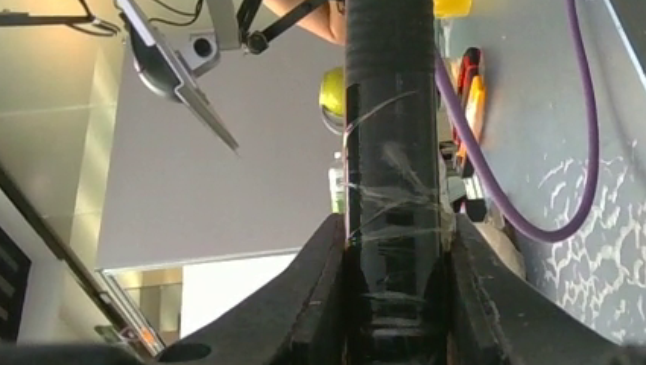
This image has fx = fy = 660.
**At what distance from the camera does the point at column 107, row 81 appear? Report lengths in feet. Digits only.**
11.2

**Please tell me the depth of the point at column 619, row 58 as seen from the camera. Report lengths in feet. Digits only.**
1.3

**What's the distance from my viewpoint to the point at column 157, row 158? Report lengths in feet. Digits only.**
8.1

**Who's closer to the camera, the point at column 388, row 253 or the point at column 34, row 126?**
point at column 388, row 253

**What is the distance between the point at column 157, row 158 and the point at column 28, row 199, measured point to point? Report lengths in feet. Digits only.**
6.7

**Depth-wise, how much farther is the point at column 28, row 199 than the point at column 116, row 189? Report lengths in feet. Digits only.**
5.6

**How far is the point at column 34, row 126 from the point at column 619, row 58? Report lengths in feet. Digits only.**
12.1

